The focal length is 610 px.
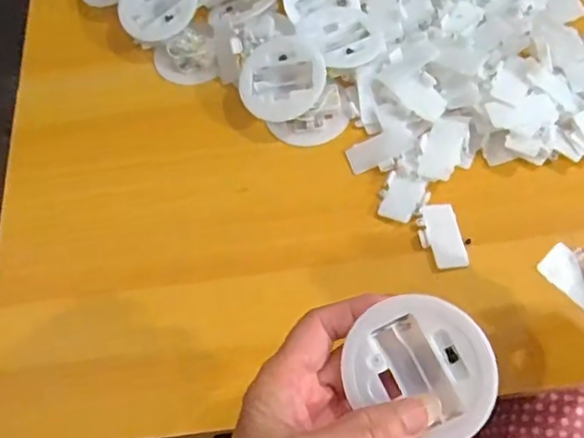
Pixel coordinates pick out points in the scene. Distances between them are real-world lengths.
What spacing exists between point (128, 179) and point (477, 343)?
12.03 inches

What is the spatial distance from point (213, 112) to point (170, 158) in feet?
0.169

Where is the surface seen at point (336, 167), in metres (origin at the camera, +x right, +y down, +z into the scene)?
(0.033, -0.039, 0.453)

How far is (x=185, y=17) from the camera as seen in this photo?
1.634 ft

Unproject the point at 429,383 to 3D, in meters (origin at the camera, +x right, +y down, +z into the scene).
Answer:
(0.063, 0.075, 0.278)

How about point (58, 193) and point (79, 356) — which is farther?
point (58, 193)

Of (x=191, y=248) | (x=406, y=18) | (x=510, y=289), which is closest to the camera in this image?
(x=510, y=289)

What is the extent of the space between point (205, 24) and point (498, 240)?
11.63 inches

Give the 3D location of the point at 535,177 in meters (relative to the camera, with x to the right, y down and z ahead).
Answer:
(0.174, -0.030, 0.434)

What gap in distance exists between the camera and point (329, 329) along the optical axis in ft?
0.948

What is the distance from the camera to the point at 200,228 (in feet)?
1.456

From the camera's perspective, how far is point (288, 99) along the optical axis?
1.485 feet

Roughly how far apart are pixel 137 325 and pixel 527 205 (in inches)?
11.15

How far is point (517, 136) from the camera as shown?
1.392 ft

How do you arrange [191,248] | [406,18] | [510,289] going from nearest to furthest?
1. [510,289]
2. [191,248]
3. [406,18]

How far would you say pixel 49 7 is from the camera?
1.786 feet

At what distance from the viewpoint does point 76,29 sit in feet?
1.756

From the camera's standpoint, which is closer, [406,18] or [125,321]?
[125,321]

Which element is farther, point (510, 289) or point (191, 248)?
point (191, 248)

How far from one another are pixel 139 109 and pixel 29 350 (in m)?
0.209

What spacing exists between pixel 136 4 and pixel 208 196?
0.602 feet

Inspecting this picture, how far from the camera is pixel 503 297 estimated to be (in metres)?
0.394

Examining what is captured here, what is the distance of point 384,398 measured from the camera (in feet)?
0.907
